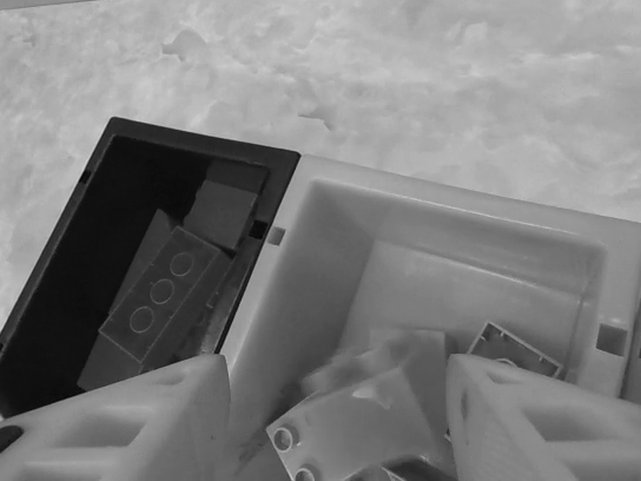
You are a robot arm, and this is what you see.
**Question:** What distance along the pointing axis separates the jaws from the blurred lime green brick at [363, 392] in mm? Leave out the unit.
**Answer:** 50

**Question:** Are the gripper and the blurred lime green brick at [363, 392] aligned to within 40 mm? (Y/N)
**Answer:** N.

